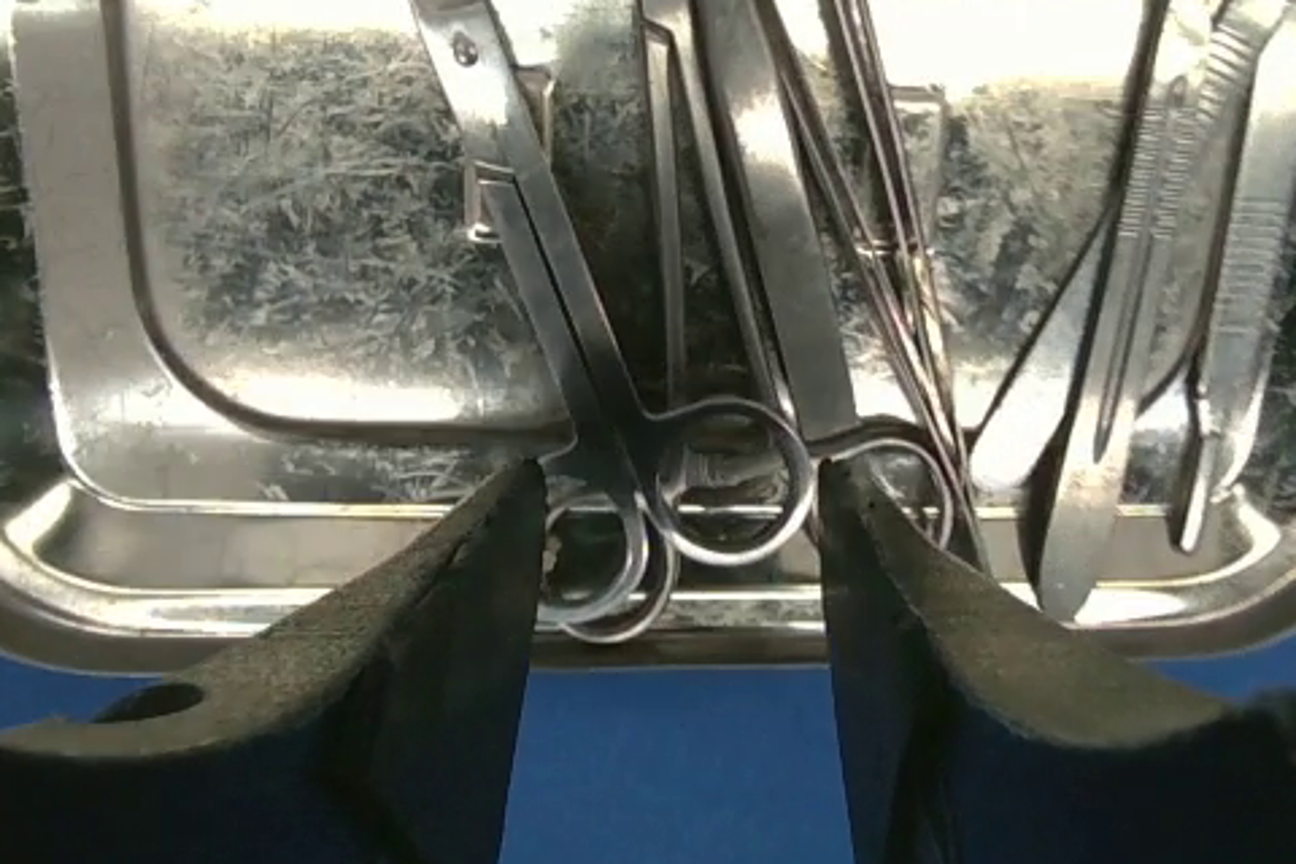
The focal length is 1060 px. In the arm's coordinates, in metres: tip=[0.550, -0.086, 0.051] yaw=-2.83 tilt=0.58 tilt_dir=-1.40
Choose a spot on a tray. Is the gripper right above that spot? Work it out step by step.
Tray: at (198, 338)
Spot straight below the gripper: (675, 411)
Gap right in the image ≈ -0.073 m
Gap up in the image ≈ 0.014 m
Image right, in the arm's axes = (cos(yaw), sin(yaw)) = (cos(-2.83), sin(-2.83)) = (-0.952, -0.307)
Image up, in the arm's axes = (-sin(yaw), cos(yaw)) = (0.307, -0.952)
Move = gap right × image right + gap up × image up = -0.073 × (-0.952, -0.307) + 0.014 × (0.307, -0.952) = (0.074, 0.009) m
New position = tip + move = (0.550, -0.086) + (0.074, 0.009) = (0.624, -0.077) m
Distance to move = √(0.074² + 0.009²) = 0.075 m
Lined up (within 0.02 m)? 0.075 ≥ 0.02, so no
